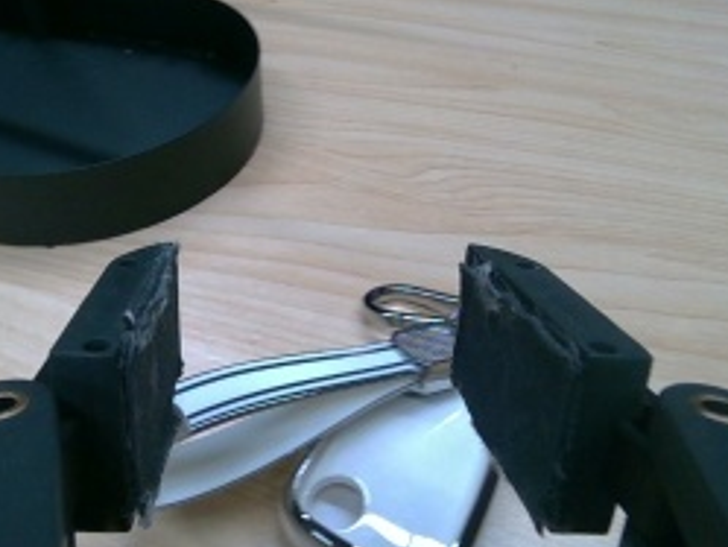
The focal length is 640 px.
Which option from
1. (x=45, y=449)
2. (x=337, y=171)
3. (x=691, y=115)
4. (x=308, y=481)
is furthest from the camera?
(x=691, y=115)

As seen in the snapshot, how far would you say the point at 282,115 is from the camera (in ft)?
0.897

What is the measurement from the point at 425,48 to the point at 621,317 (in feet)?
0.596

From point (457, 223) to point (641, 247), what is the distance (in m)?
0.059

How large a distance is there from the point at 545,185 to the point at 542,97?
6.6 centimetres

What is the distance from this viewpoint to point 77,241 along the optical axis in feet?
0.678

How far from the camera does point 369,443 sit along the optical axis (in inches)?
5.82

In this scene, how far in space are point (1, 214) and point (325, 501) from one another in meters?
0.142

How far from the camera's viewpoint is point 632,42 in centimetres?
33.7

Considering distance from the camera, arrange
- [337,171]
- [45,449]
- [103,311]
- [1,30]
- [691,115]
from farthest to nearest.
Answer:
[1,30] → [691,115] → [337,171] → [103,311] → [45,449]

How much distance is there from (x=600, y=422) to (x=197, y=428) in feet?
0.260

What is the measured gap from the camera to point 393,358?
0.154 meters

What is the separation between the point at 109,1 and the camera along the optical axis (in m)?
0.299

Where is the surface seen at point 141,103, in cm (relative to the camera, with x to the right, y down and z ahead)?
(-9.8, -7.5, 27.0)

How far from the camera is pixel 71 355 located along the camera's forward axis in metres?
0.068

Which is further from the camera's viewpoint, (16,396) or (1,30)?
(1,30)

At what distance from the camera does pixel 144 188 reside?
0.669 feet

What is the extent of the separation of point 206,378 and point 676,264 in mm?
159

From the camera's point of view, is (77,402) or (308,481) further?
(308,481)

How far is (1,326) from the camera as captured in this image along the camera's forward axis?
180 millimetres

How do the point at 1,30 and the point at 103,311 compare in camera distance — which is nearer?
the point at 103,311

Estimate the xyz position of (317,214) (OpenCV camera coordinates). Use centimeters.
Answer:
(-1.7, -2.1, 22.6)

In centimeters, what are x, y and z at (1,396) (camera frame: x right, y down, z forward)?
(-4.0, 1.4, 6.4)
